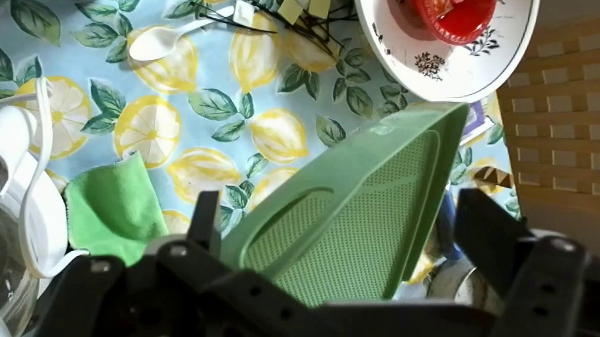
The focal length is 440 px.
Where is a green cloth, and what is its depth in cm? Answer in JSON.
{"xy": [116, 223], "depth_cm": 43.9}
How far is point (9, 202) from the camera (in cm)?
28.1
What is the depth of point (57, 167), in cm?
42.6
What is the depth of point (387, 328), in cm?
8.7
